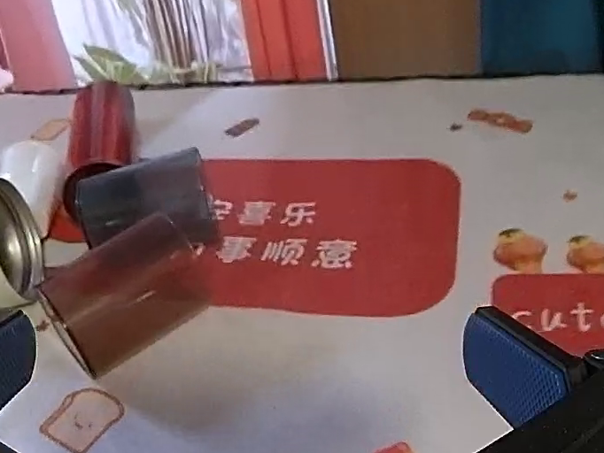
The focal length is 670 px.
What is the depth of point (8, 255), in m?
0.479
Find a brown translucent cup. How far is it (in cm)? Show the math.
Pixel: (129, 290)
Edges: (99, 246), (157, 339)
Apparent size = sqrt((157 - 99)**2 + (339 - 246)**2) = 110 px
Physical size ~ 7.0 cm
Depth = focal length * physical size / apparent size = 670 * 7.0 / 110 = 42.6 cm
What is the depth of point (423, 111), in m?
0.595
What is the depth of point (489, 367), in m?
0.115
